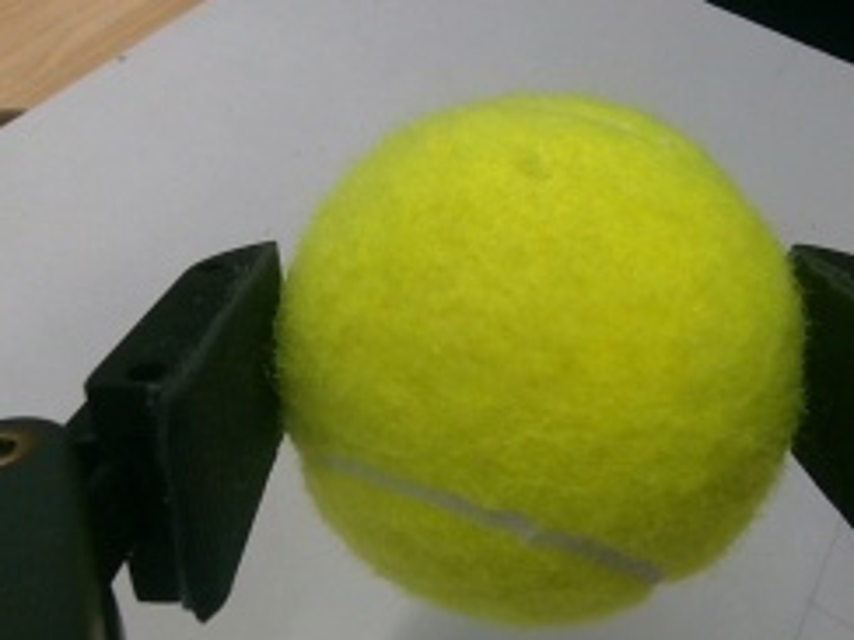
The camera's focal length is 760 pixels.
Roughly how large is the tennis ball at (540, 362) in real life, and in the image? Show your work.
Real size ≈ 6.7 cm
Endpoints: (540, 96), (540, 624)
Size in pixels = 624 − 96 = 528 px
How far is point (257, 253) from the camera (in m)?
0.10
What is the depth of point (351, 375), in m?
0.09
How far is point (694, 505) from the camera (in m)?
0.09
